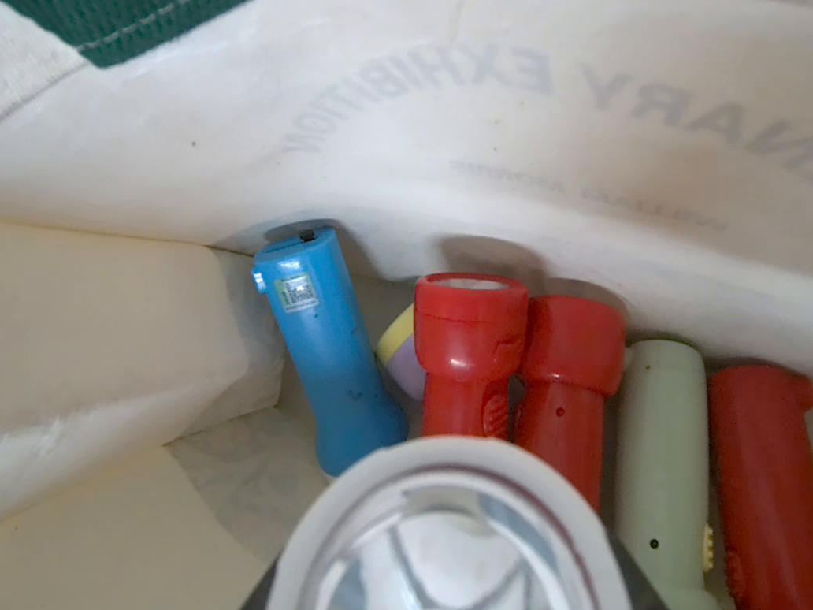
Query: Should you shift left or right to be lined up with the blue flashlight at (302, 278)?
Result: left
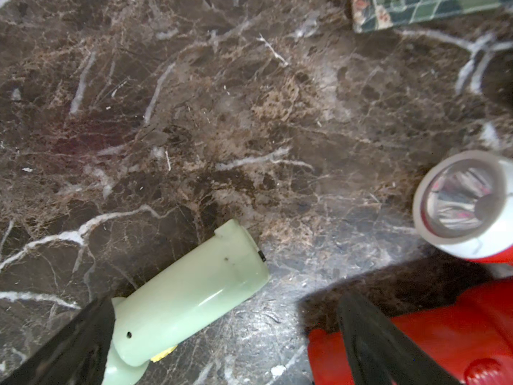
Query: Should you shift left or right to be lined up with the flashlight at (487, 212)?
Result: right
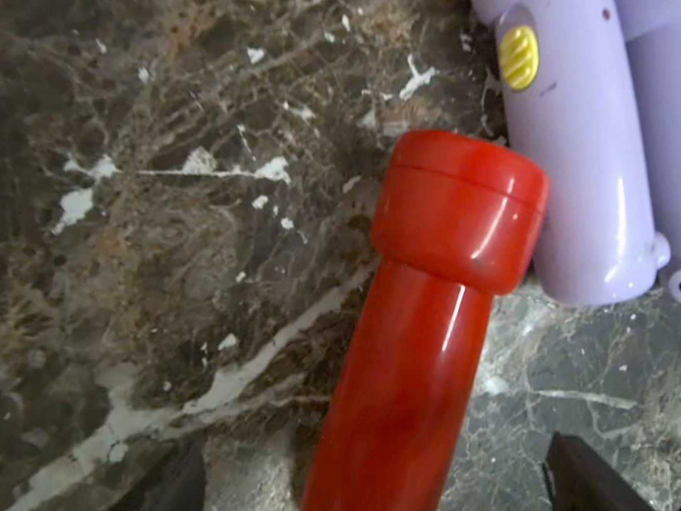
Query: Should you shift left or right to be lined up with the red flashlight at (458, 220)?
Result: right
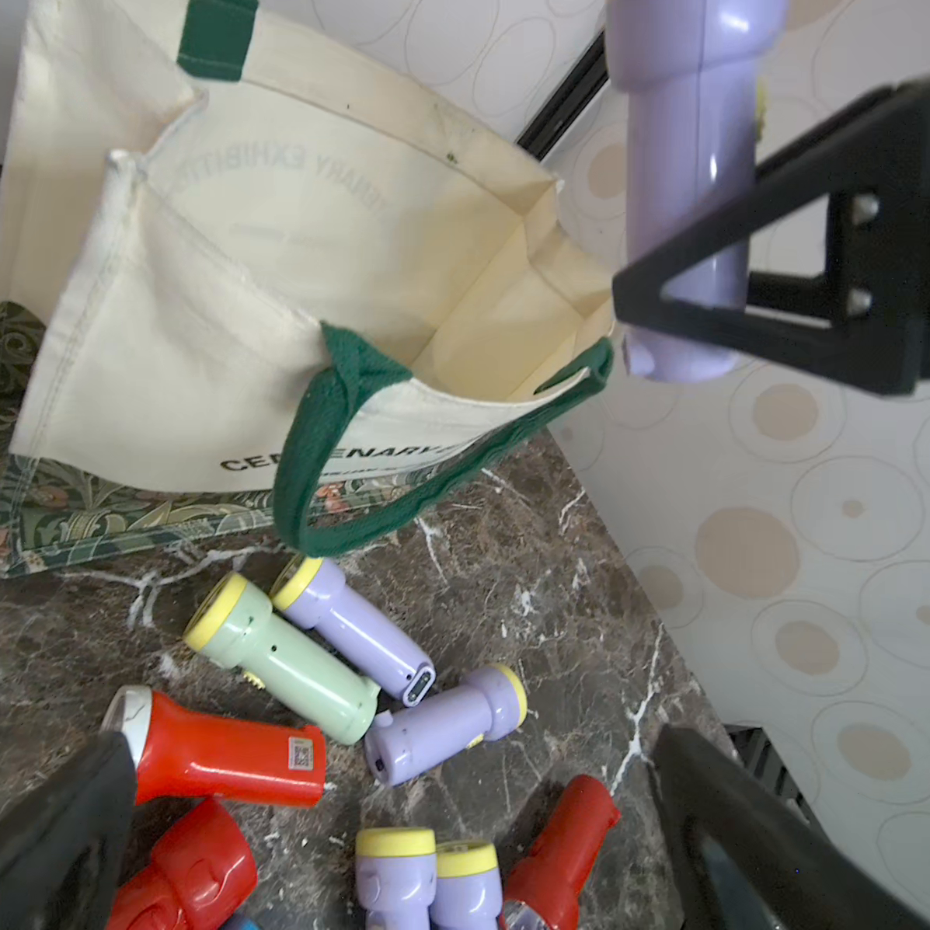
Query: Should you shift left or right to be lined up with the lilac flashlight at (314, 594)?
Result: left
